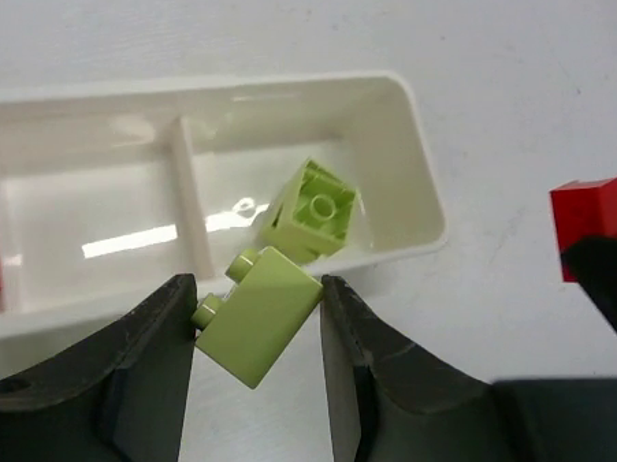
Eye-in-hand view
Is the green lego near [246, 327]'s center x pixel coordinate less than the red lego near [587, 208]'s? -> Yes.
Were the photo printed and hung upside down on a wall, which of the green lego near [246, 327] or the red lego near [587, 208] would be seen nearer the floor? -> The red lego.
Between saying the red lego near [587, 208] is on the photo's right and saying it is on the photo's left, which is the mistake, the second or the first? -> The second.
